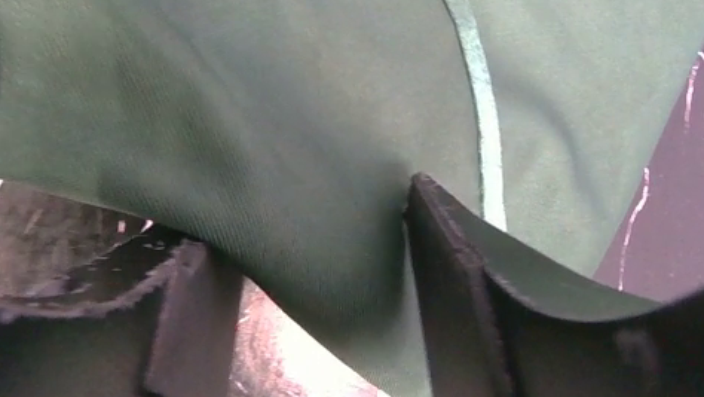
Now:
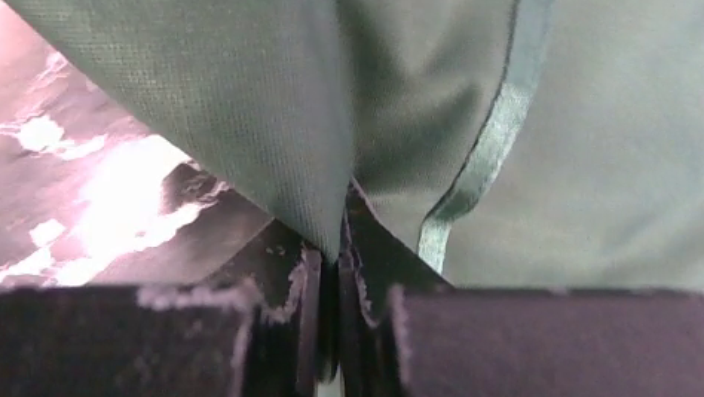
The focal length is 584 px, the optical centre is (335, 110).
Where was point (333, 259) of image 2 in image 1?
on the gripper
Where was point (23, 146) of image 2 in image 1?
out of view
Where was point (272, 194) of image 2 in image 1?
moved
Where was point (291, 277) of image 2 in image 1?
on the gripper
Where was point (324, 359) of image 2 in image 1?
on the gripper
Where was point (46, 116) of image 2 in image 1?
out of view
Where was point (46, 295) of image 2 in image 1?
on the gripper
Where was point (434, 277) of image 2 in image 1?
on the gripper
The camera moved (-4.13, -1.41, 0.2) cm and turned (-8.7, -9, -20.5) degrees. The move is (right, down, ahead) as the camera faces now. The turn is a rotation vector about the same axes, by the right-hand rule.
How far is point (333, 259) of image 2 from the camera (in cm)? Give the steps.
Same point in image 1: it moves with the camera, so can't triangulate
Estimated depth ≈ 9.1 cm
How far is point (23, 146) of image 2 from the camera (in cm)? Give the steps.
Same point in image 1: out of view, so can't triangulate
Estimated depth ≈ 13.5 cm
